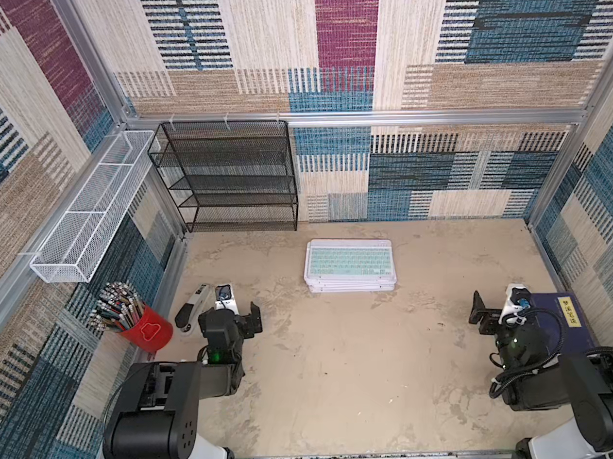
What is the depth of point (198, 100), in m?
0.927
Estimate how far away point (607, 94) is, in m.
0.904
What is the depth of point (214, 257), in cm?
115.0
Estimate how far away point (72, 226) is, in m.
0.743
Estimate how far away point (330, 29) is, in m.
0.804
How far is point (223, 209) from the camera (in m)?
1.214
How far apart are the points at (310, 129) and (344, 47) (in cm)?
23.4
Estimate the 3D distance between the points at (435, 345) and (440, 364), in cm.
5.1
